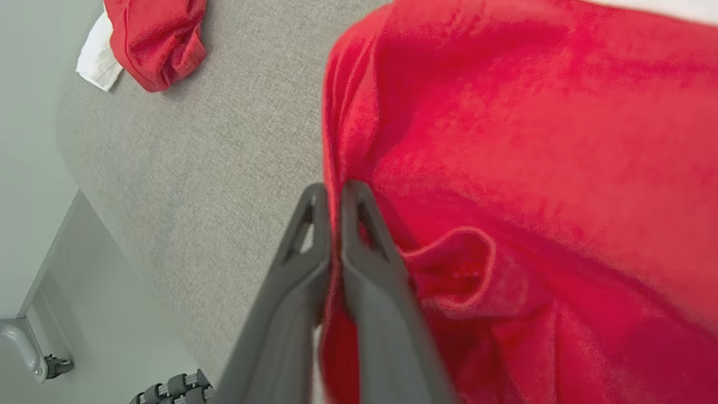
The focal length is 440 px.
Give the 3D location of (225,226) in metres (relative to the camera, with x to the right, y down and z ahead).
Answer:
(-0.076, 0.014, 0.248)

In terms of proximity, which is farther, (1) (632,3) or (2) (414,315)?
(1) (632,3)

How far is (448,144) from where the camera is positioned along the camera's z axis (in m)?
0.136

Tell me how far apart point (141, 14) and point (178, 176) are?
10.8cm

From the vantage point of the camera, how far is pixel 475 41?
13.7 cm

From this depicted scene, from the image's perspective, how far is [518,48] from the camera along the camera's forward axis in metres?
0.139

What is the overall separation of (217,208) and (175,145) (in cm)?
7.1

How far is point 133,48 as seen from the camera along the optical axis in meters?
0.260

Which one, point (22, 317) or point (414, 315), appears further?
point (22, 317)

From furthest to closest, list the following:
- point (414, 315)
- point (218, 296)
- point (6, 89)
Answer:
point (6, 89) > point (218, 296) > point (414, 315)

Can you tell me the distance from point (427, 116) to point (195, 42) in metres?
0.194

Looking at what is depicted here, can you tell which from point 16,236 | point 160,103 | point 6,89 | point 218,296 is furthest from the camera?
point 16,236

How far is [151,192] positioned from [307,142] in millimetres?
155

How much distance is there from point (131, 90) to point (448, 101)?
0.981ft

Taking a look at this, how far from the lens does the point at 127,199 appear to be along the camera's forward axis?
12.92 inches

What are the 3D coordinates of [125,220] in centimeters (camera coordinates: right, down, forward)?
(-18.2, 1.5, 33.1)

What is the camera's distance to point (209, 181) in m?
0.261

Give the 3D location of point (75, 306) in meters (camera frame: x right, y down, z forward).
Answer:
(-0.620, 0.232, 0.933)

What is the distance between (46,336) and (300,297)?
3.939 ft

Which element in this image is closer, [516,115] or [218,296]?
[516,115]

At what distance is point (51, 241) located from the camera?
969 millimetres

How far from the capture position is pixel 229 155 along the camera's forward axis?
9.92 inches

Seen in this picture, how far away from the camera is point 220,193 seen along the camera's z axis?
0.832 ft
